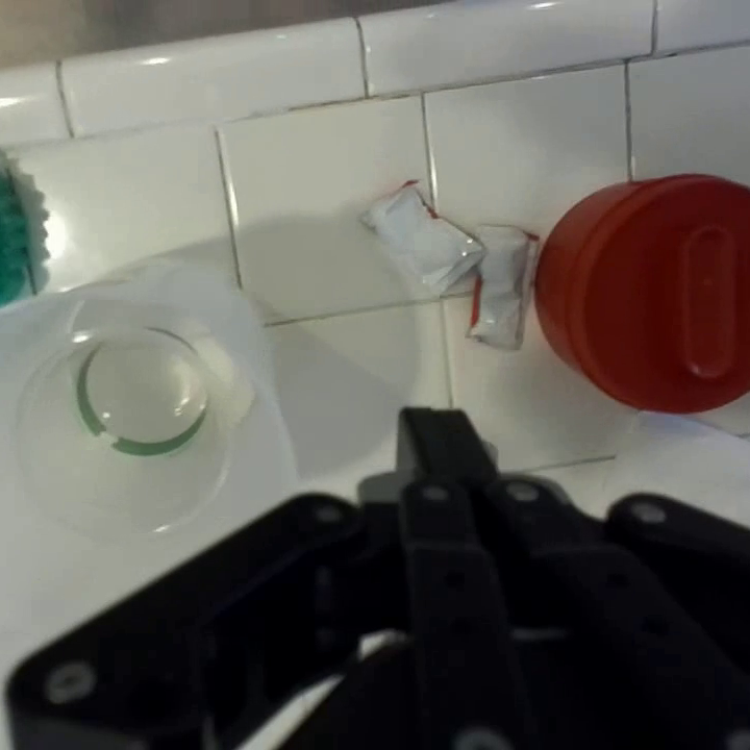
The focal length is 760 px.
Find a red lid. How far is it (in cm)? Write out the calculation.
Pixel: (689, 272)
Endpoints: (647, 409), (726, 181)
Size in pixels = √((726 − 647)² + (409 − 181)²) = 241 px
Real size ≈ 11.5 cm
Distance from the camera = focal length × real size ÷ size in pixels = 760 × 11.5 ÷ 241 = 36.3 cm
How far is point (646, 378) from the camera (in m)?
0.383
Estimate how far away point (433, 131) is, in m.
0.409
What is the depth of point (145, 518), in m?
0.360
